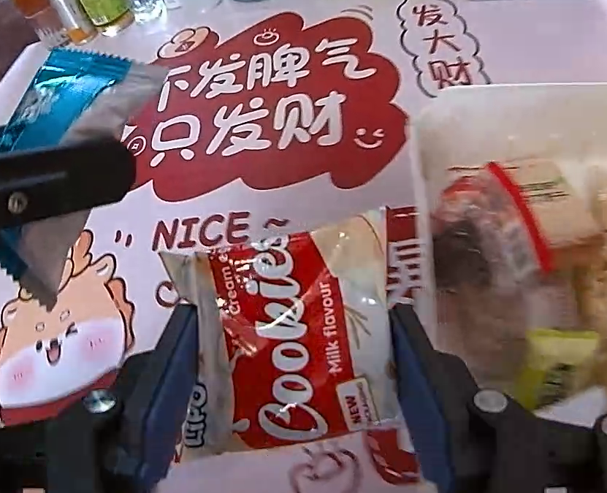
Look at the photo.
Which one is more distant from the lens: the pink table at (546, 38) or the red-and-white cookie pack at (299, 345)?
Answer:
the pink table
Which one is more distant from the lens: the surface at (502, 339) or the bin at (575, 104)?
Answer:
the bin at (575, 104)
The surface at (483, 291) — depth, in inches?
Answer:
around 10.2 in
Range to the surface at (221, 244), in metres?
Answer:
around 0.370 m
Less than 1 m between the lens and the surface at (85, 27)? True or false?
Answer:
true
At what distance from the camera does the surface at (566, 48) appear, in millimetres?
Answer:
around 406 mm
